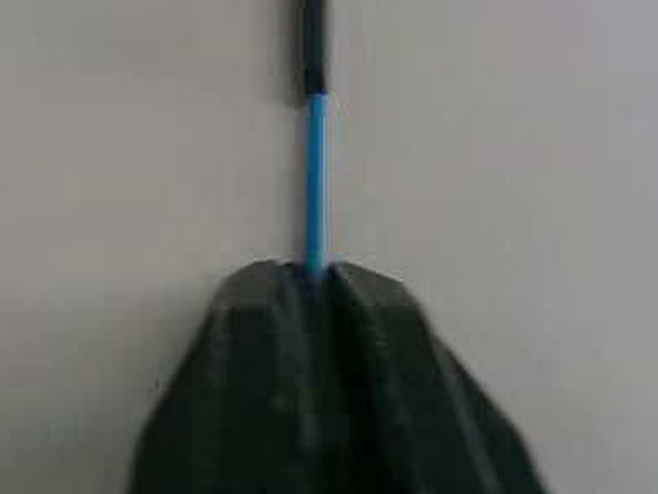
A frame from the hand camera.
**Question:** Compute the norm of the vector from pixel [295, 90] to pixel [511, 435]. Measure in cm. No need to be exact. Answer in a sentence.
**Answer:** Pixel [295, 90] and pixel [511, 435] are 7 cm apart.

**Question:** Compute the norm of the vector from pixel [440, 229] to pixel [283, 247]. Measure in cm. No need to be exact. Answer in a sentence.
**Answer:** Pixel [440, 229] and pixel [283, 247] are 3 cm apart.

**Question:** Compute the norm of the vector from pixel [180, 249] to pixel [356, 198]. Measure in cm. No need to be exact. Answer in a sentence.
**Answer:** Pixel [180, 249] and pixel [356, 198] are 3 cm apart.

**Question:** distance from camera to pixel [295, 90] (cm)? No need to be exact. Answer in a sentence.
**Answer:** Pixel [295, 90] appears at a camera distance of 11 cm.

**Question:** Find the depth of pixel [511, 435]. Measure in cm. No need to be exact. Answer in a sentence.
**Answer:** The camera depth at pixel [511, 435] is 7 cm.

